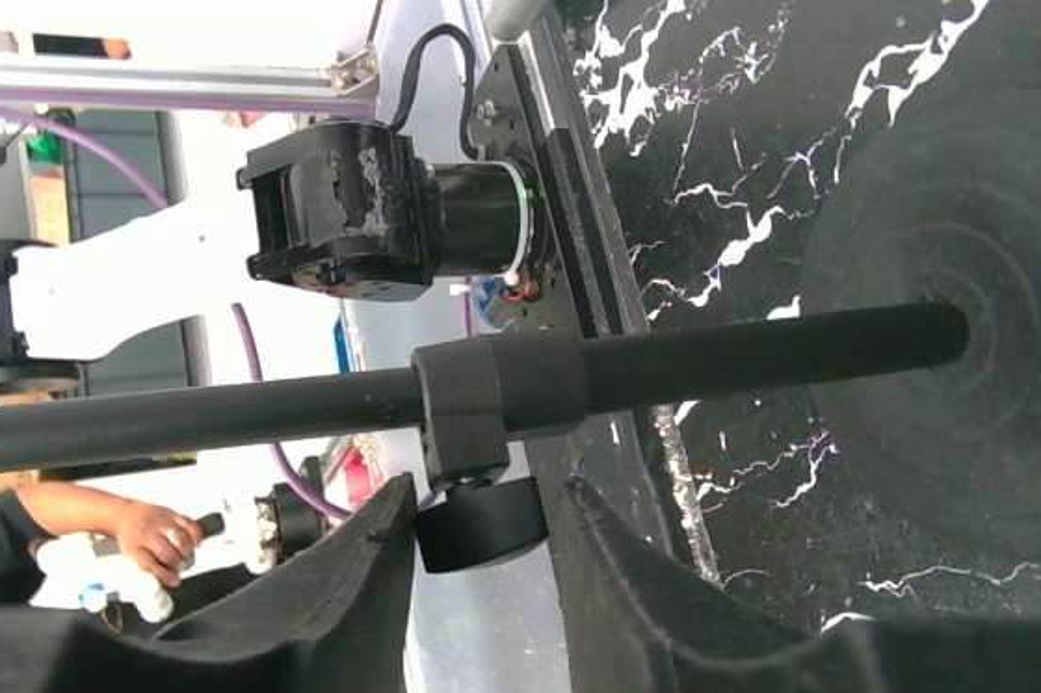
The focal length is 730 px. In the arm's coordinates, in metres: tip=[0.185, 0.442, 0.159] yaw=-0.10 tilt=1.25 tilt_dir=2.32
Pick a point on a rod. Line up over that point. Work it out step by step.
Rod: at (657, 368)
Going straight down, the gripper lands at: (943, 427)
Offset right in the picture ≈ 0.011 m, ignoring height (the point only appears left of the landing spot because of the viewpoint)
Offset up in the picture ≈ 0.024 m
Picture right, in the arm's axes = (cos(yaw), sin(yaw)) = (cos(-0.10), sin(-0.10)) = (0.995, -0.100)
Picture up, in the arm's axes = (-sin(yaw), cos(yaw)) = (0.100, 0.995)
Move = offset right · picture right + offset up · picture up = 0.011 · (0.995, -0.100) + 0.024 · (0.100, 0.995) = (0.013, 0.023) m
Goal = tip + move = (0.185, 0.442) + (0.013, 0.023) = (0.198, 0.465) m
Length of the move = √(0.013² + 0.023²) = 0.026 m
Lined up before moving (within 0.02 m)? 0.026 ≥ 0.02, so no
